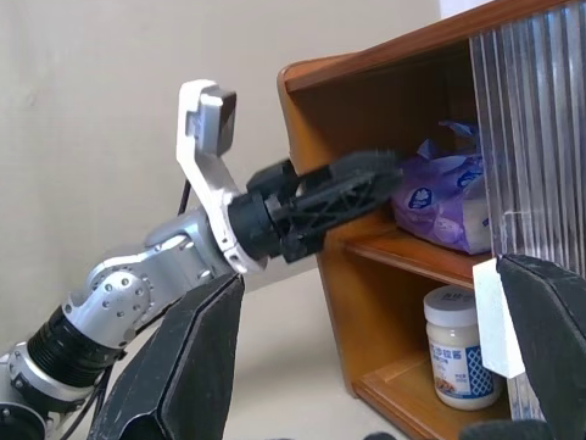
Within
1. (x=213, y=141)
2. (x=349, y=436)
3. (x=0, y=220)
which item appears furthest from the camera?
(x=0, y=220)

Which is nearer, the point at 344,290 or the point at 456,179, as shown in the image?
the point at 456,179

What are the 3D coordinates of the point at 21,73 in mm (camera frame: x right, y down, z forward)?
(-414, -223, 745)

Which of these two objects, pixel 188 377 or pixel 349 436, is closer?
pixel 188 377

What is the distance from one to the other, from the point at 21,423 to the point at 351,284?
283 millimetres

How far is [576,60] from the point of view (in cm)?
19.6

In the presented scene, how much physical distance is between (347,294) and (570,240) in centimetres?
25.2

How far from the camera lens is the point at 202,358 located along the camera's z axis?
0.273 ft

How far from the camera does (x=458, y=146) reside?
47.9cm

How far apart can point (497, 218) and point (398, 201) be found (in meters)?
0.156

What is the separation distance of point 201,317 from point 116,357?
0.963ft

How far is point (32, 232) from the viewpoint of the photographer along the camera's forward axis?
2.529ft

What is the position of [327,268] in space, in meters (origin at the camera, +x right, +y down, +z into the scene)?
(0.032, 0.045, 0.437)

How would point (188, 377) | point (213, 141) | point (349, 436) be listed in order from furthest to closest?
point (349, 436) > point (213, 141) > point (188, 377)

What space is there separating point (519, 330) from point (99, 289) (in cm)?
28.3

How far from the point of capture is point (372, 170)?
31.6 centimetres

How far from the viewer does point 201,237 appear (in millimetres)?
323

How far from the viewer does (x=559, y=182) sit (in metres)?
0.215

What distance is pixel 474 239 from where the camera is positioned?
1.043ft

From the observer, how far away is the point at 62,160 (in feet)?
2.539

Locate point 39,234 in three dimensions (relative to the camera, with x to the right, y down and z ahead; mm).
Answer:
(-407, 24, 775)

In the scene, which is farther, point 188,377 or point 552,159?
point 552,159

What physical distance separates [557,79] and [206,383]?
201mm
